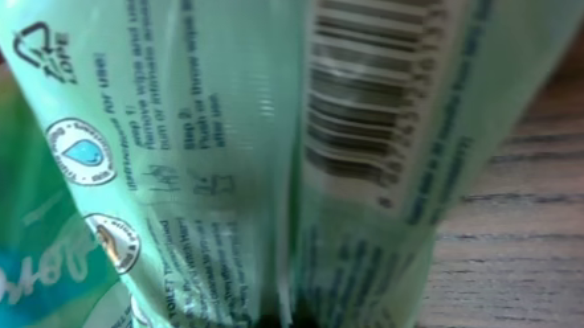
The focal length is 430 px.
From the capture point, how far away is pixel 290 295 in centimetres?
8.5

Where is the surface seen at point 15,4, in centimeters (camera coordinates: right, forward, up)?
(-4.0, 6.3, 2.3)

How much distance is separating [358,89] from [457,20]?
17mm

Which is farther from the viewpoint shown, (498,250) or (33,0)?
(498,250)

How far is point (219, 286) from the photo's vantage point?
82 mm

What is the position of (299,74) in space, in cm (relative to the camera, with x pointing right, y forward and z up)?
(0.1, 6.8, 1.4)

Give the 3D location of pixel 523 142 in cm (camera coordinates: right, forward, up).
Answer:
(4.2, 7.8, 0.4)

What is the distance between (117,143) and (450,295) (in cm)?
8.0

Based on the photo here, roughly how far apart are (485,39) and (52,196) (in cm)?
7.9

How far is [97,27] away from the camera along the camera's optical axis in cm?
6.3

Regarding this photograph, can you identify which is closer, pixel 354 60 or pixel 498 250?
pixel 354 60

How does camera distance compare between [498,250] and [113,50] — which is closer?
[113,50]

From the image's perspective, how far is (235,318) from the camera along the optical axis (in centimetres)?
8.5

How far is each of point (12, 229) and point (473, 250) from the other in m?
0.090

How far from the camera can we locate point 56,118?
0.229 ft

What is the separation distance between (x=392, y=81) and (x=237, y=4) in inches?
1.00

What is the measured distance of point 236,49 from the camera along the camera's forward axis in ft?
0.213

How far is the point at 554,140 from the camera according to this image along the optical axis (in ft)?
0.251

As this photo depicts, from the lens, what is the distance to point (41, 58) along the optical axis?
0.065 metres

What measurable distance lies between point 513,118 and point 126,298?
0.090 m

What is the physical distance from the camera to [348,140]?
7.0cm
